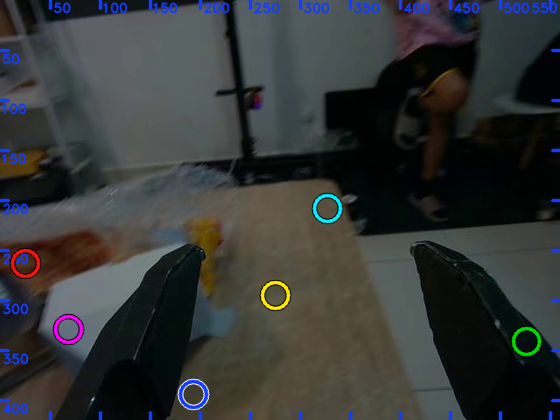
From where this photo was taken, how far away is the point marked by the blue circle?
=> Roughly 25.0 centimetres
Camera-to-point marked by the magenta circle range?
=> Roughly 24.6 centimetres
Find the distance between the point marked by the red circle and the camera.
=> Roughly 32.0 centimetres
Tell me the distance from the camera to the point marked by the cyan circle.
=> Roughly 45.6 centimetres
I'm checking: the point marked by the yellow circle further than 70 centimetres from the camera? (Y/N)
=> N
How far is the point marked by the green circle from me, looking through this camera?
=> Roughly 6.6 centimetres
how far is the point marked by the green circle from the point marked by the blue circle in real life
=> Roughly 23.9 centimetres
